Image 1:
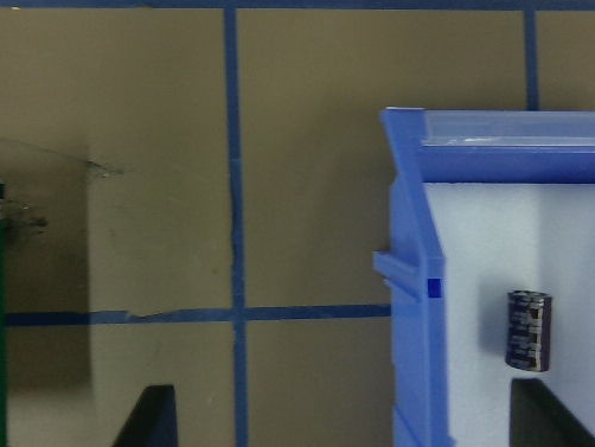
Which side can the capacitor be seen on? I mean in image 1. right
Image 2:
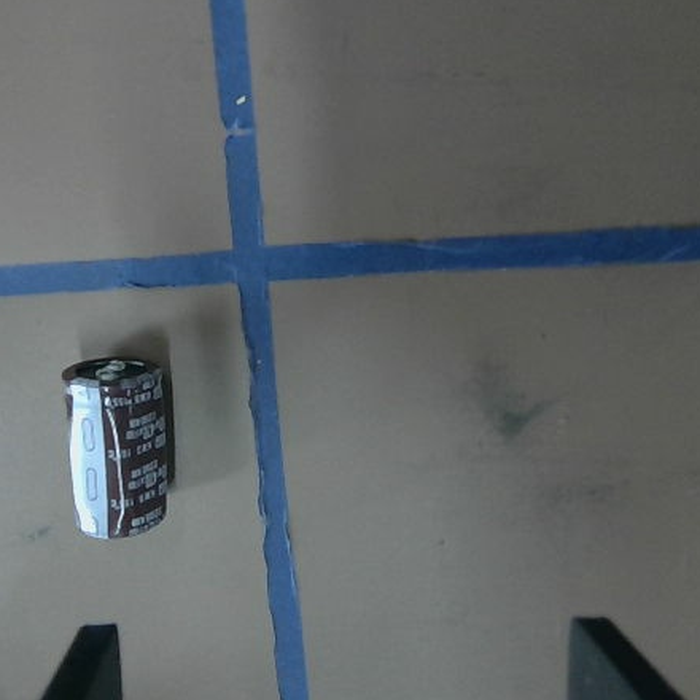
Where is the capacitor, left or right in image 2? left
